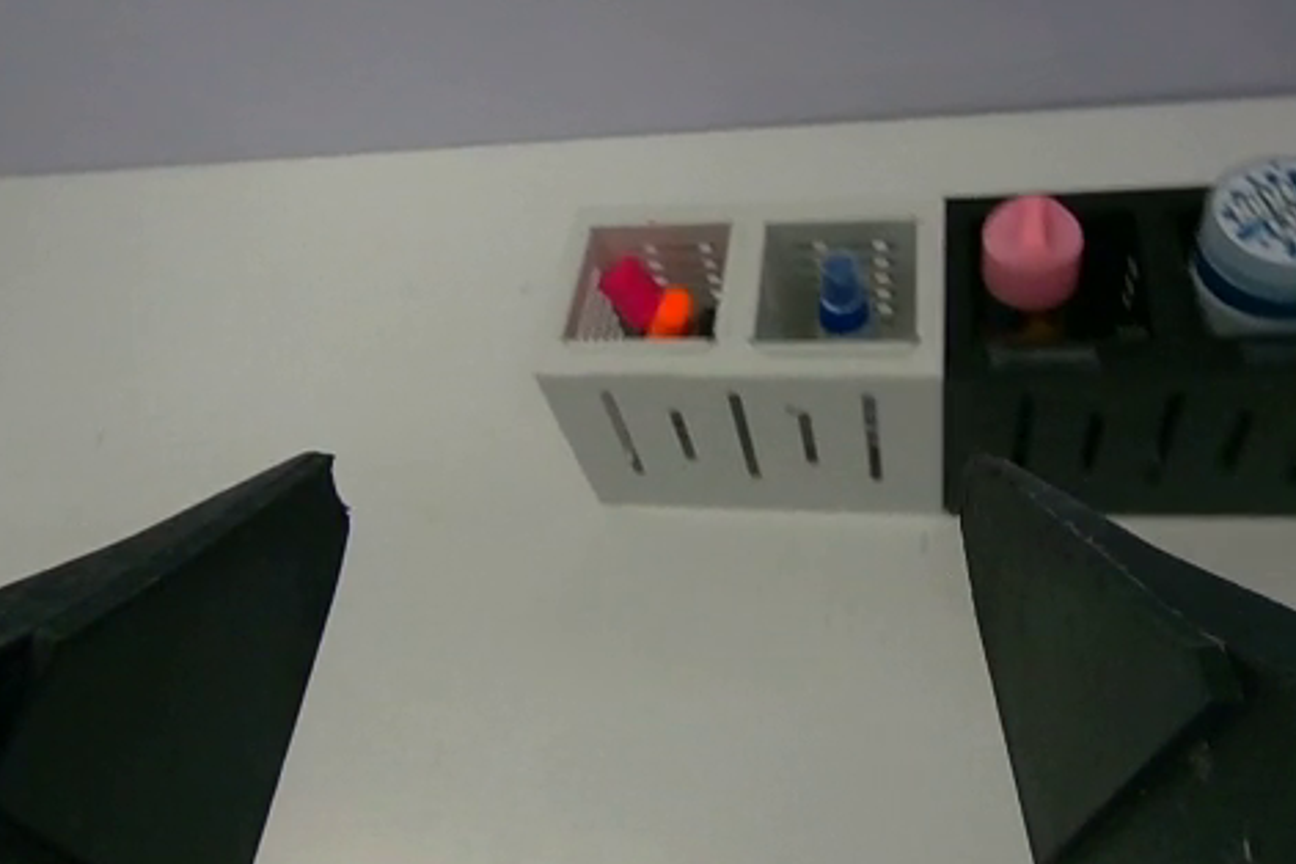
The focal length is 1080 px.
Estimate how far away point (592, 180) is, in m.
0.769
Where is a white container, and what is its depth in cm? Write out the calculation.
Location: (771, 416)
Edge pixels: (540, 354), (942, 354)
Size in pixels = 942 - 540 = 402 px
True size ≈ 18.4 cm
Distance from the camera = focal length * true size / size in pixels = 1080 * 18.4 / 402 = 49.4 cm
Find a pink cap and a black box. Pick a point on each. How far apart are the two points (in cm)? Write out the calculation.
Pink cap: at (1030, 232), depth ≈ 46.6 cm
Black box: at (1140, 411), depth ≈ 46.5 cm
Offset across the image ≈ 9.1 cm
Depth offset = 46.6 - 46.5 = 0.1 cm
Straight-line distance = sqrt(offset across the image^2 + depth offset^2) = sqrt(9.1^2 + 0.1^2) = 9.1 cm
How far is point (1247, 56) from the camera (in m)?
0.686
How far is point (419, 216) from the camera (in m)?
0.777
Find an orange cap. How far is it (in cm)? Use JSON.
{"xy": [675, 309], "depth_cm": 52.7}
